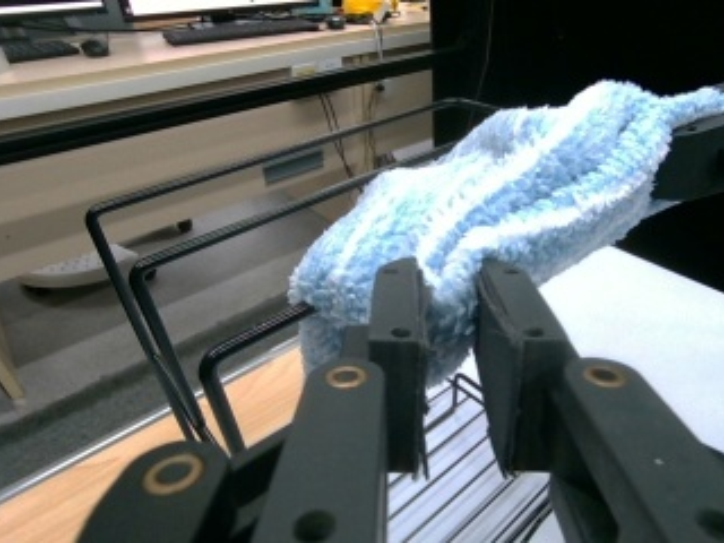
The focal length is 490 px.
the surface at <299, 87> depth ... 1.075 meters
spatial distance the surface at <530, 378> to the surface at <324, 37> ... 1.550 meters
the surface at <530, 378> depth from viewpoint ... 0.068 meters
depth to the surface at <507, 489> ... 0.356 meters
the surface at <632, 268> → the surface at <363, 46> length ... 1.176 meters
lens-to-surface at <324, 37> distance ... 1.444 meters
the surface at <632, 268> range from camera ... 0.580 meters
